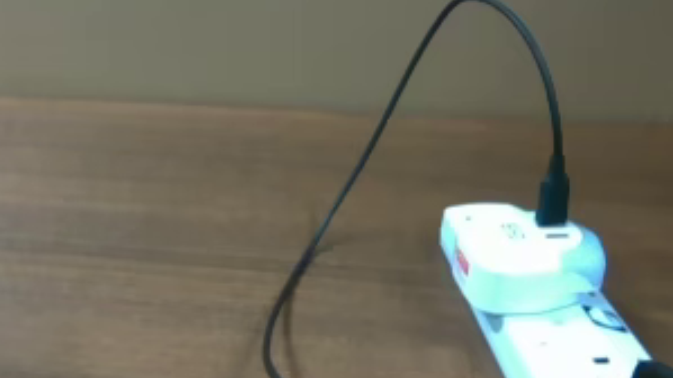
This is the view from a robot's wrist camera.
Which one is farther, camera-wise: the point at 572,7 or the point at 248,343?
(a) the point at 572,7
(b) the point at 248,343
(a)

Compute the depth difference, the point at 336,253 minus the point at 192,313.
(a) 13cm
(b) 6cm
(b)

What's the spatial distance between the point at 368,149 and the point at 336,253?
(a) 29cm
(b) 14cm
(b)

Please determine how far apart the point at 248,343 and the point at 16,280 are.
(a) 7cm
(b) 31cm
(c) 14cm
(c)

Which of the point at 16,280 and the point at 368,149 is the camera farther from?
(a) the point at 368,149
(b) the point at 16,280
(a)

